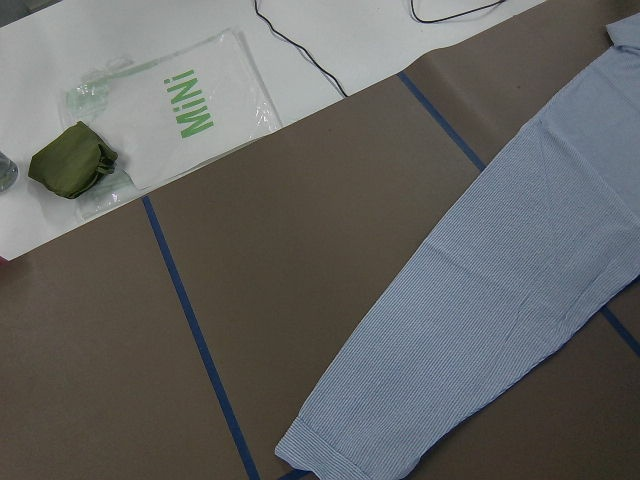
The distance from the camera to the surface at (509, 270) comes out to 523 mm.
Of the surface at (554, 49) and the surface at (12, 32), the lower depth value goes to the surface at (554, 49).
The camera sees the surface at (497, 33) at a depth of 685 mm.
